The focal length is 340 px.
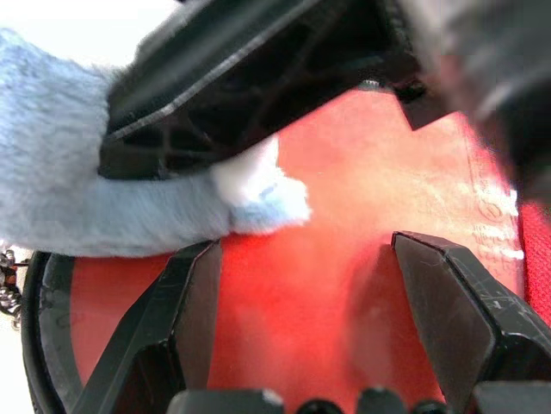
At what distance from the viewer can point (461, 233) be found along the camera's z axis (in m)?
0.115

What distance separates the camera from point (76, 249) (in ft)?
0.259

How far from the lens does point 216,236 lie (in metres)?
0.093

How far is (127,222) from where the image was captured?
7.9cm

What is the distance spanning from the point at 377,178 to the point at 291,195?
0.037 meters

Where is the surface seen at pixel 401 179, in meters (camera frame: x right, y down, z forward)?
(0.046, -0.011, 0.124)

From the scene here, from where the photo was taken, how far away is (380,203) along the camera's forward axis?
119mm

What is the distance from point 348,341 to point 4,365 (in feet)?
0.334

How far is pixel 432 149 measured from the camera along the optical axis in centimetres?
13.1

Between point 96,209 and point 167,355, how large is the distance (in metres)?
0.036

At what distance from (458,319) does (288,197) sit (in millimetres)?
57

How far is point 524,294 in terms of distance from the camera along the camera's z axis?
0.103 meters

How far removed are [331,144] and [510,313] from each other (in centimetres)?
8.5

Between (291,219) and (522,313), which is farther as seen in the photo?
(291,219)

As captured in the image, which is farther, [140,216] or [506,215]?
[506,215]

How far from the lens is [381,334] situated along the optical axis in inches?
3.83

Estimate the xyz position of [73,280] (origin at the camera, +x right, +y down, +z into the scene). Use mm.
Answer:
(-62, 22, 103)

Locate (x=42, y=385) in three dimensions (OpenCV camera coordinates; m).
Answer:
(-0.061, 0.046, 0.087)

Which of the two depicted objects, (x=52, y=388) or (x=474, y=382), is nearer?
(x=474, y=382)

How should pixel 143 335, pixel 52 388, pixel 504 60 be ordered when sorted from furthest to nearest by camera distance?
pixel 52 388 → pixel 143 335 → pixel 504 60

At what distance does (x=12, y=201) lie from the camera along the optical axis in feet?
0.207

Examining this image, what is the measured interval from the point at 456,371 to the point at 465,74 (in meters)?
0.057

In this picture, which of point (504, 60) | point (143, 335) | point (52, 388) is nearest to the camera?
point (504, 60)
